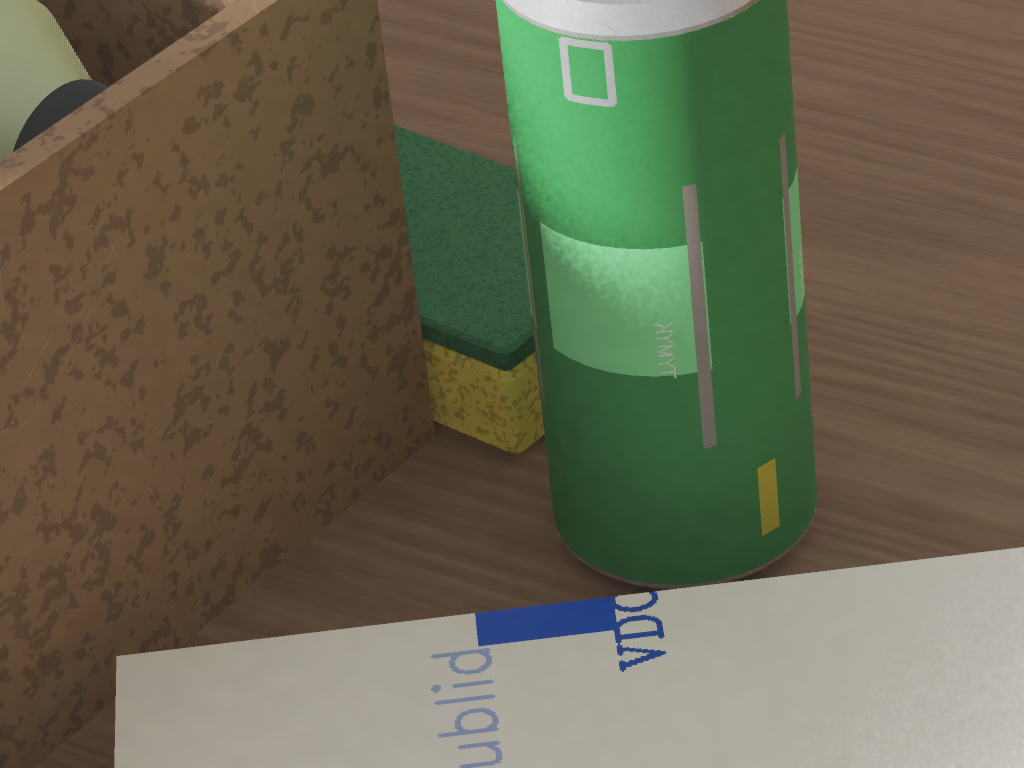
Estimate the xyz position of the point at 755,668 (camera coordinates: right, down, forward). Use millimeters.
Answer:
(44, 52, 691)

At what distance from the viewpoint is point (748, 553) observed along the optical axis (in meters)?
0.74

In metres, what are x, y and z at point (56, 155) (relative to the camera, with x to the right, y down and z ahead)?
(-0.081, -0.041, 0.674)

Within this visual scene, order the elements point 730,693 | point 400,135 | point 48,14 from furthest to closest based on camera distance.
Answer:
point 400,135 > point 48,14 > point 730,693

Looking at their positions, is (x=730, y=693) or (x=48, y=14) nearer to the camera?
(x=730, y=693)

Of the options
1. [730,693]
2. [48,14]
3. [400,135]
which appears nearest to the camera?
[730,693]

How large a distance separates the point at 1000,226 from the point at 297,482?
0.18 m

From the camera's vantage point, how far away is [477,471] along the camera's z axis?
785mm

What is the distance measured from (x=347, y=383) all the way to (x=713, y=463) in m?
0.08

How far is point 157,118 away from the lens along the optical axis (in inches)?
27.29

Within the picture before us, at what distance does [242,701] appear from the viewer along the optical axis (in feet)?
2.29

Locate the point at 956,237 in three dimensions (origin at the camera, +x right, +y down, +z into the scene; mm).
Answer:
(98, -32, 838)

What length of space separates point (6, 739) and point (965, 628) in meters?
0.18

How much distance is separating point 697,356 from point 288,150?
0.292 feet

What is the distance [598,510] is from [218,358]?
79mm

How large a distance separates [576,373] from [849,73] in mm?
203

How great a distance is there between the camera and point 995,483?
2.512 ft

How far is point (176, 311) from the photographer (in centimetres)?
71.5

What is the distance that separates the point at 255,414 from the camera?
74.4 cm

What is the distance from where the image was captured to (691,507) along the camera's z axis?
2.394 feet

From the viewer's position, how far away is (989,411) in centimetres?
78.5

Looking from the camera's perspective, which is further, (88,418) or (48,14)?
(48,14)

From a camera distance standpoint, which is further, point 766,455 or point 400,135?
point 400,135
